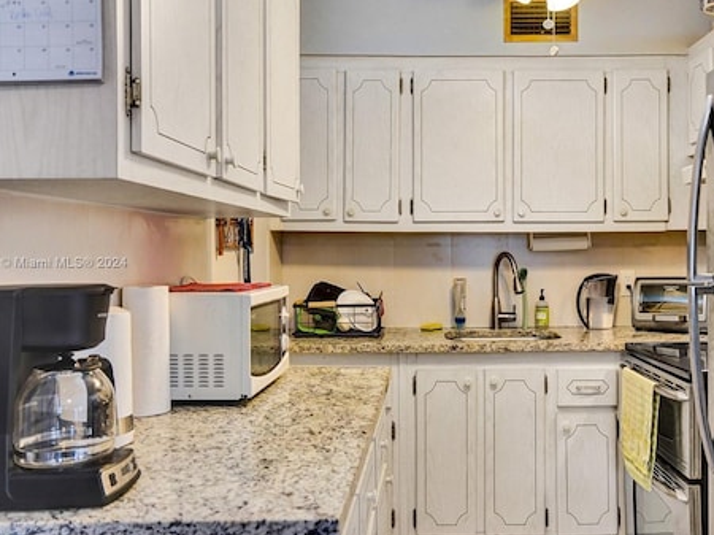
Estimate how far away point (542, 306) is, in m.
3.279
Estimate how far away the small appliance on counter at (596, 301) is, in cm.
324.6
